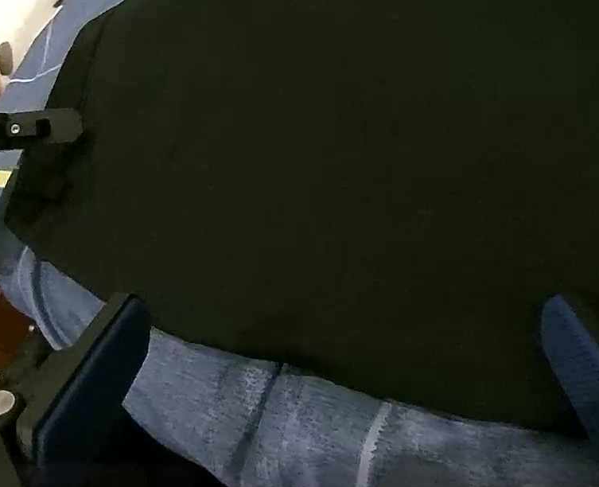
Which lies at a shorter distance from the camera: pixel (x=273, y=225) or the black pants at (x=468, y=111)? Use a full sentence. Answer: In the comparison between pixel (x=273, y=225) and the black pants at (x=468, y=111), the closer to the camera is the black pants at (x=468, y=111).
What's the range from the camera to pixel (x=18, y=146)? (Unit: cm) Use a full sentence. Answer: Pixel (x=18, y=146) appears at a camera distance of 23.0 cm.
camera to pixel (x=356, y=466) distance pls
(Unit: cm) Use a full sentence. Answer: The distance between the lens and pixel (x=356, y=466) is 12.2 cm.
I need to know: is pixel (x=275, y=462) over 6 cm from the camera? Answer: yes
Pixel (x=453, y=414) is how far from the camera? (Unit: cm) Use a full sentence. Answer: The depth of pixel (x=453, y=414) is 11.2 cm.
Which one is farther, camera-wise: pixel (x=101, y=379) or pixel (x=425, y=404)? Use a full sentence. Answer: As for pixel (x=101, y=379) and pixel (x=425, y=404), the farther away is pixel (x=425, y=404).
